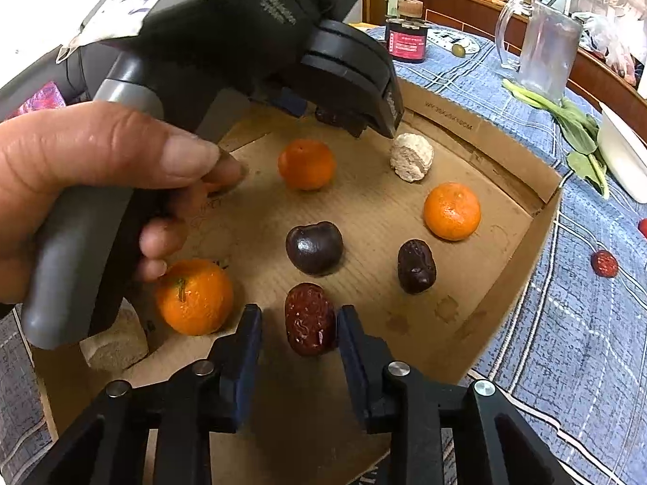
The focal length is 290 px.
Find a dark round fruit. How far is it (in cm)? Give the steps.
Pixel: (313, 246)
Edges: (287, 254), (343, 244)
Span in the image = √((343 - 287)² + (254 - 244)²) = 57 px
Real span ≈ 2.7 cm
Depth = focal length × real span / span in the image = 290 × 2.7 / 57 = 13.7 cm
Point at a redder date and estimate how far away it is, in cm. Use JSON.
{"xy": [310, 315], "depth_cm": 11.5}
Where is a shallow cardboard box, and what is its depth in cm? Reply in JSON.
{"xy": [302, 445], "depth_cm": 9.9}
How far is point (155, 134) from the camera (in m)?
0.07
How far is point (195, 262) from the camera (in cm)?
12.2
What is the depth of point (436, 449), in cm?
4.5
